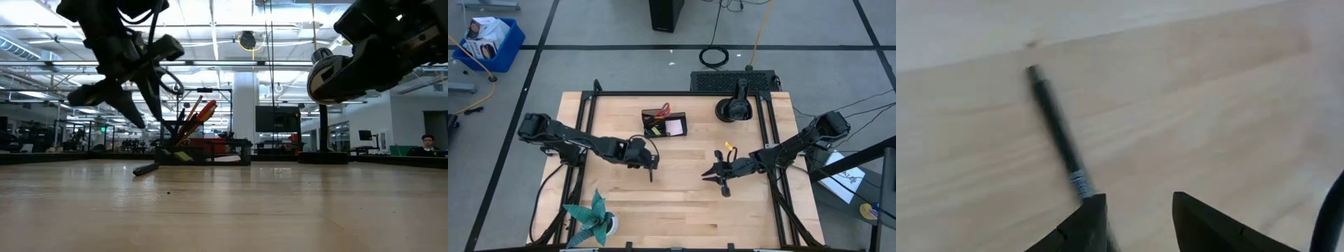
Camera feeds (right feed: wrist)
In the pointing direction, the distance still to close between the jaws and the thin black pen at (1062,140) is 6cm.
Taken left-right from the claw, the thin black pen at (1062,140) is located 4cm left.
